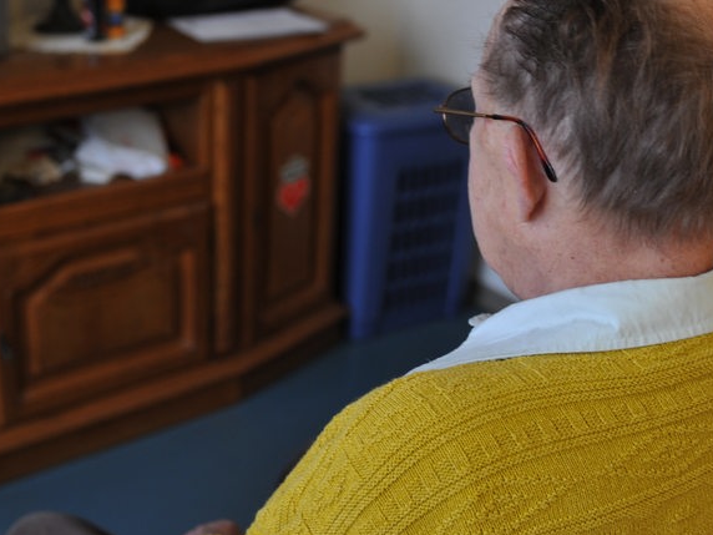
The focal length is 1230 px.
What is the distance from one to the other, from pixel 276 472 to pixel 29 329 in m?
0.62

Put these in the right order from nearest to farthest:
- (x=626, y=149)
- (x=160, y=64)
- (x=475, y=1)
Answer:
(x=626, y=149)
(x=160, y=64)
(x=475, y=1)

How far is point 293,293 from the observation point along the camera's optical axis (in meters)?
3.13

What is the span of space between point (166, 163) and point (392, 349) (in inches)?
36.4

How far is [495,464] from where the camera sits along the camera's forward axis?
2.87 feet

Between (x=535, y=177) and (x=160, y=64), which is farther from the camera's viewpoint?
(x=160, y=64)

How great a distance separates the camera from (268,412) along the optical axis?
2.94 meters

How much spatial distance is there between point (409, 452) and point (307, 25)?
85.5 inches

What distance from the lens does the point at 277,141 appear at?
2885 millimetres

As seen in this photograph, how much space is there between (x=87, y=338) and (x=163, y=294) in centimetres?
21

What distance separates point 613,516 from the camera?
90 cm

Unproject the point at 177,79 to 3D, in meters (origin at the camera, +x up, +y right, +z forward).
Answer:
(0.39, -0.37, 2.57)

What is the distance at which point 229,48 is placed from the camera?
269cm

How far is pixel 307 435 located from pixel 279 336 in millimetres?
321

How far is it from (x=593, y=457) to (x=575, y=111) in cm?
25

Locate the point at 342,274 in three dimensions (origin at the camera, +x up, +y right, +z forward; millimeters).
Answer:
(-21, -40, 3327)

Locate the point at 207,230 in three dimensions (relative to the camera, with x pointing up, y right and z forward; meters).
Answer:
(0.08, -0.33, 2.75)

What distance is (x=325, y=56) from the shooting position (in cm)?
299

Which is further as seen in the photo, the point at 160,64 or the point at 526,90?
the point at 160,64

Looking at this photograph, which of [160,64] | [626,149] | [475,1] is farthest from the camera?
[475,1]

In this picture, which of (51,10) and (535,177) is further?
(51,10)

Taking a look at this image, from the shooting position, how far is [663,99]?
2.96 feet

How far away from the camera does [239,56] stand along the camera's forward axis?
2.66 metres
